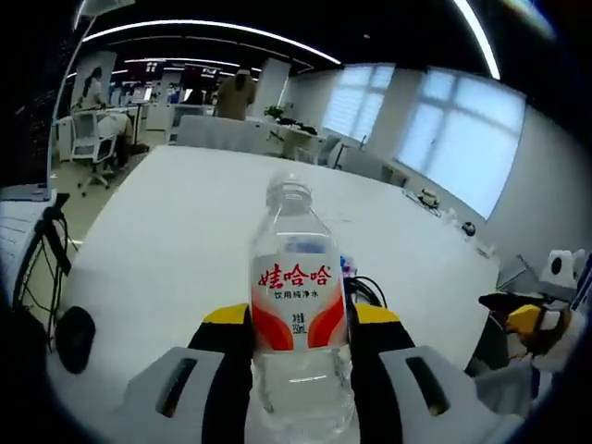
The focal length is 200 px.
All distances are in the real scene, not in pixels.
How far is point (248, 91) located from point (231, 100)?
0.257 m

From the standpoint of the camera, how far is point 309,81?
479.8 centimetres

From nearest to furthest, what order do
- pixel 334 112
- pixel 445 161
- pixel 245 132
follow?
pixel 245 132 → pixel 445 161 → pixel 334 112

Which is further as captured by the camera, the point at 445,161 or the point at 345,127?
the point at 345,127

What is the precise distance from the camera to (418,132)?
2266mm

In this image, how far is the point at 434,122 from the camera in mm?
2018

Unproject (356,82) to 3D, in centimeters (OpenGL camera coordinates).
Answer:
(116.7, 289.3, -326.0)

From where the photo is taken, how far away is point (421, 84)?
80.87 inches

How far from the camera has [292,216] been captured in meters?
0.117

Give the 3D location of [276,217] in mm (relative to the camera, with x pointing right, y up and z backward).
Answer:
(-15, 1, -117)

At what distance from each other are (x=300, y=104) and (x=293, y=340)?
6.200 m

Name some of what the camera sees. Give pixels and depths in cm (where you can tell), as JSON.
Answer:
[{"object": "table", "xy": [185, 231], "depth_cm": 35.4}, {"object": "water bottle", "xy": [298, 305]}, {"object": "cable", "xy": [368, 289]}]

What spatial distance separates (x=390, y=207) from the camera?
956 mm

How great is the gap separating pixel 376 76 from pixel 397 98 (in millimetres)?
813

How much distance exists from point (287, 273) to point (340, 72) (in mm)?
5110

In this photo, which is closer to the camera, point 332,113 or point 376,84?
point 376,84

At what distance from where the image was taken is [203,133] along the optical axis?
889mm

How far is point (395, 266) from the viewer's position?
19.20 inches
